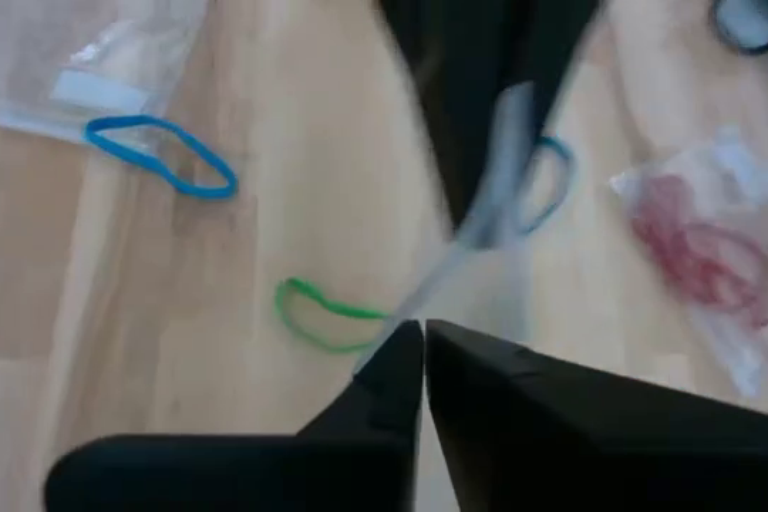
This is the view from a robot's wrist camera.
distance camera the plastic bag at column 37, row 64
about 0.243 m
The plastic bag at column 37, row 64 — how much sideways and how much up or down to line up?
0.192 m left; 0.068 m up
